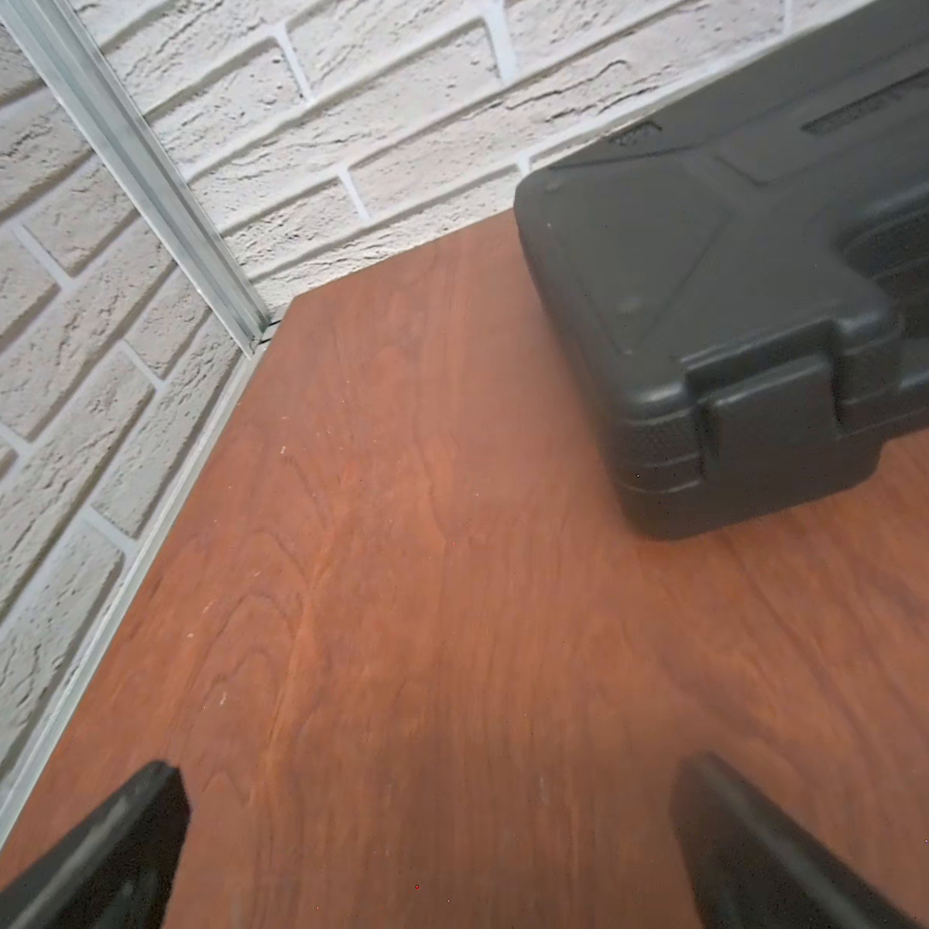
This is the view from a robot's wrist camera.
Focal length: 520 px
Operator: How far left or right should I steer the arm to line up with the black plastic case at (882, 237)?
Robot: 12.7cm right.
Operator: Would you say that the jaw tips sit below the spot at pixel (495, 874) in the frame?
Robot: No.
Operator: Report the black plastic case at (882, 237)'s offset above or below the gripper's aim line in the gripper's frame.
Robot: 7.8cm up.
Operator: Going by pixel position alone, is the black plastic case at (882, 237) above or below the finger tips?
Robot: Above.
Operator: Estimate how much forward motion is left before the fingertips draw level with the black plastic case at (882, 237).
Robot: Around 9.8cm.
